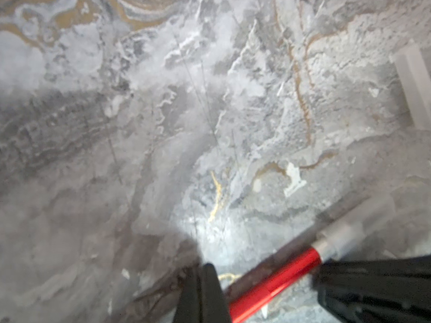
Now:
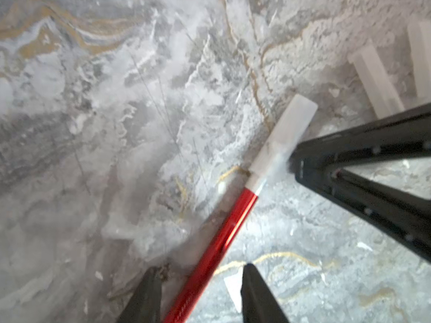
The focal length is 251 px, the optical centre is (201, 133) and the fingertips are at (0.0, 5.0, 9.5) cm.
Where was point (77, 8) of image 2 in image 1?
out of view
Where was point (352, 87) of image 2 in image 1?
[391, 88]
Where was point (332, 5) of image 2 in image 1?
out of view
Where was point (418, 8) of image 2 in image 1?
out of view
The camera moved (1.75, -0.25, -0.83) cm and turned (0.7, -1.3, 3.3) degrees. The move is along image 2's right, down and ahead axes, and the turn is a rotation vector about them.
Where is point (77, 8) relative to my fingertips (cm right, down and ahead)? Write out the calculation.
Same point in image 1: out of view, so can't triangulate
Depth by eye ≈ 8.8 cm
Right of the camera ≈ -4.4 cm
Down from the camera ≈ -4.2 cm
Offset = (right, down, depth) - fingertips = (-4.4, -4.2, 8.8) - (0.0, 5.0, 9.5) = (-4.4, -9.2, -0.7) cm
Would the fingertips close on that exact spot? no
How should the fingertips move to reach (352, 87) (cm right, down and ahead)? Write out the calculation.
Same point in image 1: (391, 88)
Lens distortion: small
Corrected for the turn = (391, 88) rotated by (-0.7, 1.3, -3.3) degrees = (397, 79)
Shift in x = 397 - 352 = 45 px
Pixels from centre = 397 - 201 = 196 px
Depth = (focal length · move right - pixels from centre · move ahead) / shift = (251 · 1.75 - 196 · (-0.83)) / 45 = (439.25 - (-162.68)) / 45 = 601.93 / 45 = 13.4 cm
Right of the camera = (x - centre x) · depth / focal length = (352 - 201) · 13.4 / 251 = 8.1 cm
Down from the camera = (y - centre y) · depth / focal length = (87 - 133) · 13.4 / 251 = -2.5 cm
Offset = (right, down, depth) - fingertips = (8.1, -2.5, 13.4) - (0.0, 5.0, 9.5) = (8.1, -7.5, 3.9) cm
Would the fingertips close on that exact spot? no
